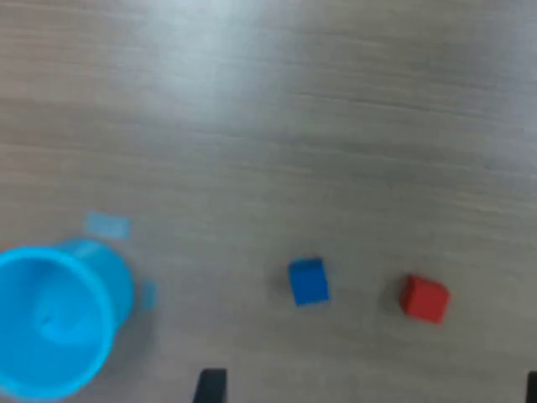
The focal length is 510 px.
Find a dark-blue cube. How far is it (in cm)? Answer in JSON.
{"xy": [306, 272], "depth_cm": 37.1}
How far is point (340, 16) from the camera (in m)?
0.38
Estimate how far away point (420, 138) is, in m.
0.39
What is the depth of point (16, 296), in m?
0.38
